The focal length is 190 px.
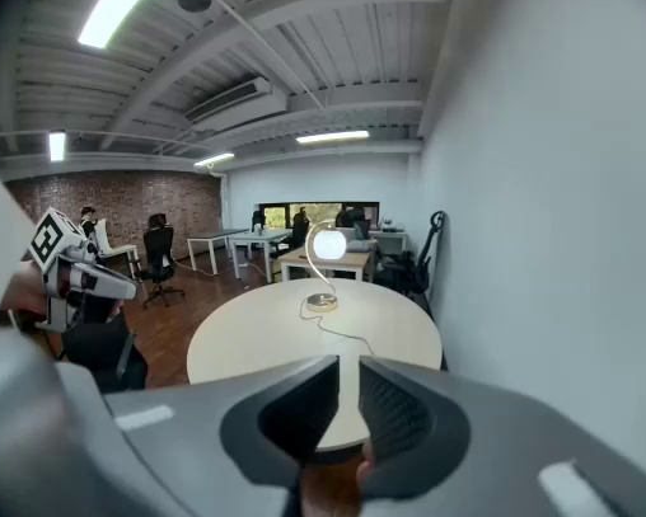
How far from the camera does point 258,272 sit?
11.970ft

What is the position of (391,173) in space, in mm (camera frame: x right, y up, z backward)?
(1405, 1830, -3740)

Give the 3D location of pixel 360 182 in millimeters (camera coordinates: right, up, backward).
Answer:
(800, 1696, -4045)

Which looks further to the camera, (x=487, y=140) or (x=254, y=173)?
(x=254, y=173)

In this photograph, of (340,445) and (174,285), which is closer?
(340,445)

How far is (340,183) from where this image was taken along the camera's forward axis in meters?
4.24

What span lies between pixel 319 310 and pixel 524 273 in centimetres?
85.5

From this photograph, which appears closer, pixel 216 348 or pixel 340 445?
pixel 340 445

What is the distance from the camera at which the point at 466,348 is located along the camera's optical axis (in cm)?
87.9

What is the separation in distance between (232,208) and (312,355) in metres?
6.04

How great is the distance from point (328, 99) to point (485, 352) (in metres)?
3.19

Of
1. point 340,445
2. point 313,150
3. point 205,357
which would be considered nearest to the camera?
point 340,445

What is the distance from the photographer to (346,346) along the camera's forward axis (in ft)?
1.99

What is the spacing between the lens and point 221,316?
80.3cm

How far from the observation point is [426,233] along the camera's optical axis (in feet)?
7.80

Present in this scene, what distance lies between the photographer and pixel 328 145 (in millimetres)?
3526

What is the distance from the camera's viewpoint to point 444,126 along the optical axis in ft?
5.03

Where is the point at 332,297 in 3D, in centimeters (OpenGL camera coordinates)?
(4.3, -18.7, -89.9)

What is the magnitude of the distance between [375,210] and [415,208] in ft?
2.98

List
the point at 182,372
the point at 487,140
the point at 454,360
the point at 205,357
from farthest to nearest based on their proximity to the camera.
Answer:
the point at 182,372, the point at 454,360, the point at 487,140, the point at 205,357

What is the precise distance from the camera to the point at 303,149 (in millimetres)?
3742

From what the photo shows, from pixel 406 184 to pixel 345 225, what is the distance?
2086mm

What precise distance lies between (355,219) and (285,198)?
268.2cm
